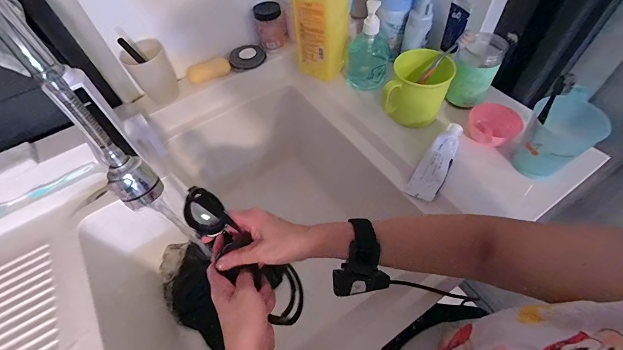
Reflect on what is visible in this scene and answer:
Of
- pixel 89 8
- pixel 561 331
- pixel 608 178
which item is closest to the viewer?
pixel 561 331

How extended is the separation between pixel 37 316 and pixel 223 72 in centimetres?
53.6

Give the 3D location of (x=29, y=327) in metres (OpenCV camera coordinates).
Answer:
(-0.423, 0.230, 0.463)

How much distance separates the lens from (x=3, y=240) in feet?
1.86

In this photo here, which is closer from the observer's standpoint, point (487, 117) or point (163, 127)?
point (487, 117)

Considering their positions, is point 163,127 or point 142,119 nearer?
point 142,119

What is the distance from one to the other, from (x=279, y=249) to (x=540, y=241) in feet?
0.91

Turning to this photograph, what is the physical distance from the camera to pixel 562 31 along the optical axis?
0.58 meters

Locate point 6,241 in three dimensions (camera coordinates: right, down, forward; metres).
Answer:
(-0.560, 0.123, 0.567)

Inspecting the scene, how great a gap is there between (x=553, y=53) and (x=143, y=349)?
0.93 meters

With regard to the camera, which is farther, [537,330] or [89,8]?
[89,8]

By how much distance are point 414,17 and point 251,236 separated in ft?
1.73

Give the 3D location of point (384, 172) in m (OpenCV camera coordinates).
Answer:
(0.133, -0.004, 0.560)

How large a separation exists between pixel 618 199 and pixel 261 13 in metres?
0.92

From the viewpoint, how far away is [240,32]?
25.91 inches

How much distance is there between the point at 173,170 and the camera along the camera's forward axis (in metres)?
0.61

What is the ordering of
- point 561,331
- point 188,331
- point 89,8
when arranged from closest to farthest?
point 561,331 → point 89,8 → point 188,331

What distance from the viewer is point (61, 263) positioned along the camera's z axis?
514 mm

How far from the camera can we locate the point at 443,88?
0.52 metres

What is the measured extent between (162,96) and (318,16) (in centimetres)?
35.9

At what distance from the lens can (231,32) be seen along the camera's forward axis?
2.124 feet

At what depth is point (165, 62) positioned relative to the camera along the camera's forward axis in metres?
0.64

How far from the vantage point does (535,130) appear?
45.2 cm
